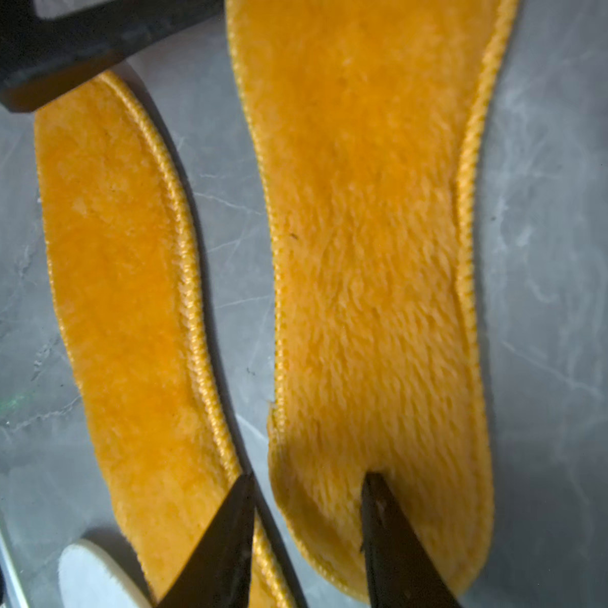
In image space from the wrist cam, does the gripper go up or down toward the fuzzy orange insole near [364, 81]? Answer: Needs to go up.
In the direction the gripper is pointing, how far off is the fuzzy orange insole near [364, 81]? Answer: The fuzzy orange insole near [364, 81]: 1.6 in.
How far left/right must the TCP travel to sit in line with the fuzzy orange insole near [364, 81]? Answer: That's 0.5 in right.
